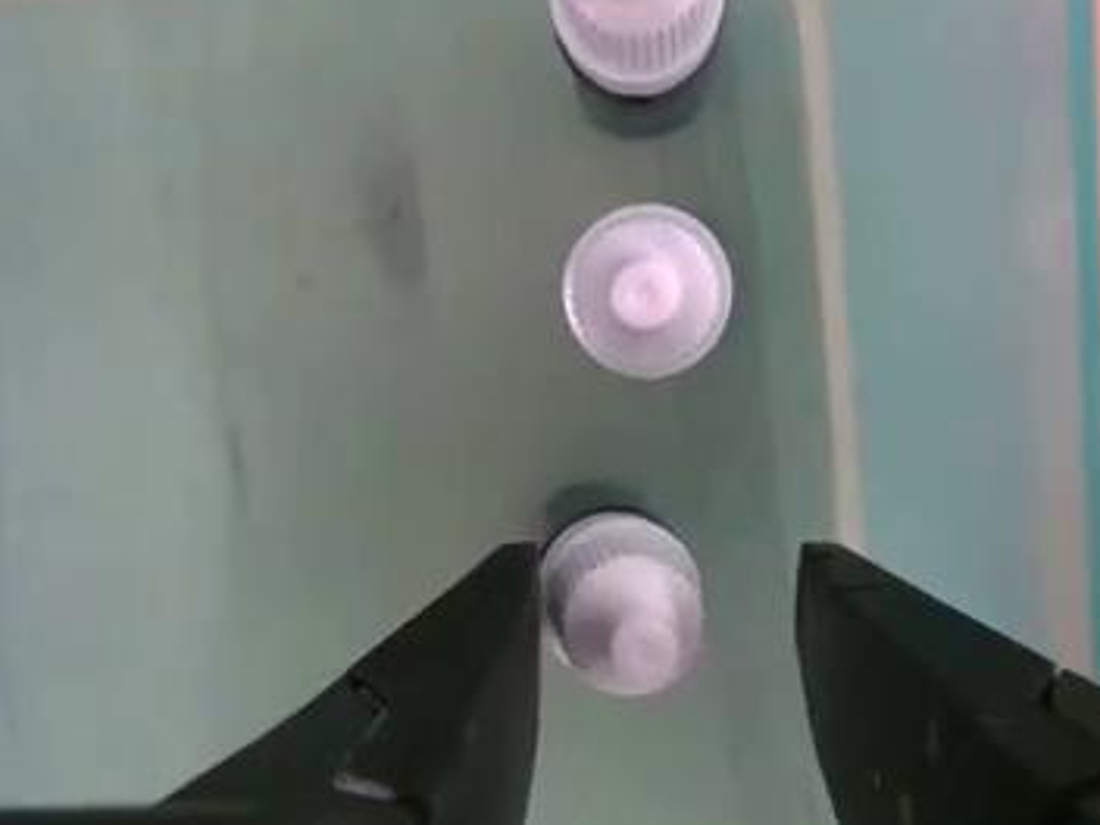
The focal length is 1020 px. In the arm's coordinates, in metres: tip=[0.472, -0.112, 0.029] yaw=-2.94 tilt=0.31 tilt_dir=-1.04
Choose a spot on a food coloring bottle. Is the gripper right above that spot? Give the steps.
Food coloring bottle: pixel (623, 595)
Spot straight below the gripper: (688, 594)
Error right in the picture ≈ -0.007 m
Error up in the picture ≈ 0.000 m
Picture right, in the arm's axes = (cos(yaw), sin(yaw)) = (cos(-2.94), sin(-2.94)) = (-0.980, -0.200)
Picture up, in the arm's axes = (-sin(yaw), cos(yaw)) = (0.200, -0.980)
Move = error right × picture right + error up × picture up = -0.007 × (-0.980, -0.200) + 0.000 × (0.200, -0.980) = (0.007, 0.001) m
New position = tip + move = (0.472, -0.112) + (0.007, 0.001) = (0.479, -0.111) m
Distance to move = √(0.007² + 0.001²) = 0.007 m
Lined up (within 0.02 m)? 0.007 < 0.02, so yes
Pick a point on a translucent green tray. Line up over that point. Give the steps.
Translucent green tray: pixel (67, 339)
Spot straight below the gripper: (688, 594)
Error right in the picture ≈ -0.089 m
Error up in the picture ≈ 0.027 m
Picture right, in the arm's axes = (cos(yaw), sin(yaw)) = (cos(-2.94), sin(-2.94)) = (-0.980, -0.200)
Picture up, in the arm's axes = (-sin(yaw), cos(yaw)) = (0.200, -0.980)
Move = error right × picture right + error up × picture up = -0.089 × (-0.980, -0.200) + 0.027 × (0.200, -0.980) = (0.093, -0.009) m
New position = tip + move = (0.472, -0.112) + (0.093, -0.009) = (0.565, -0.121) m
Distance to move = √(0.093² + (-0.009)²) = 0.093 m
Lined up to begin with (within 0.02 m)? 0.093 ≥ 0.02, so no
